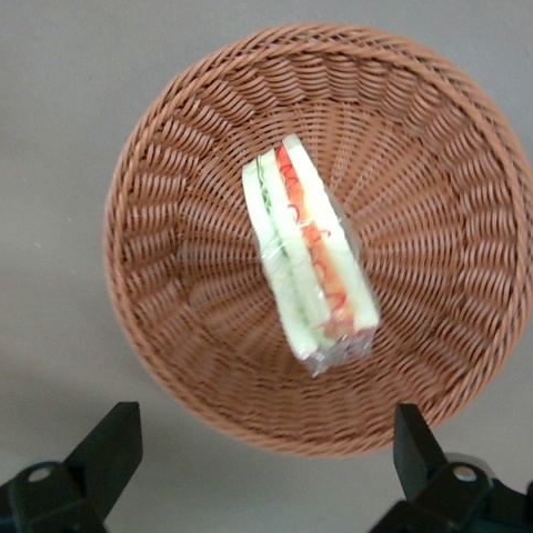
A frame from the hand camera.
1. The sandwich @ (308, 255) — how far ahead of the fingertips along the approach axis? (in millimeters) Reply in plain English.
For the fingertips to be even with the sandwich @ (308, 255), the arm must advance 86 mm.
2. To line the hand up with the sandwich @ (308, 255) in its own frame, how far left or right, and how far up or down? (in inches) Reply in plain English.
In the tool frame, pointing the fingers straight at the sandwich @ (308, 255) calls for a shift of 0.6 in right and 1.9 in up.
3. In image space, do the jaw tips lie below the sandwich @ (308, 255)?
Yes.
